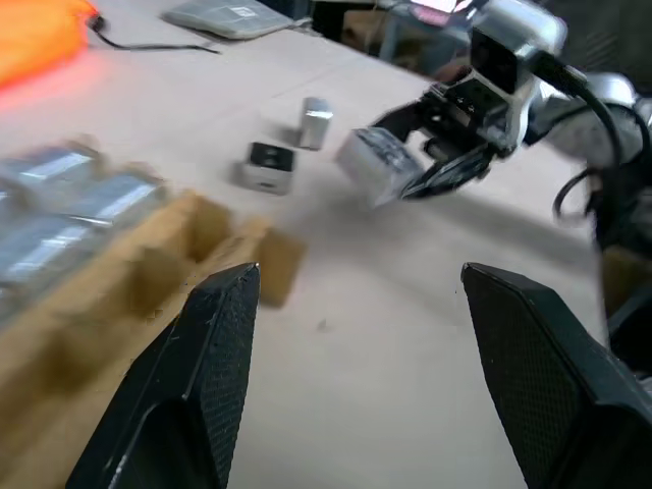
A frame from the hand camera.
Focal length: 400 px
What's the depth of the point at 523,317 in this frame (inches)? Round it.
3 inches.
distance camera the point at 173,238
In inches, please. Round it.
9 inches.
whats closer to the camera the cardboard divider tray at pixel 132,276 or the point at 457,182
The cardboard divider tray at pixel 132,276.
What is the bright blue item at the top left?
It's orange, not blue.
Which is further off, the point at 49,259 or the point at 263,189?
The point at 263,189.
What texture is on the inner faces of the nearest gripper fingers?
A fine grid of small bumps
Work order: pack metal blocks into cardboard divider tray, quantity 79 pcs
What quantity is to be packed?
79 pcs
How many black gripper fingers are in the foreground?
There are two black gripper fingers in the foreground.
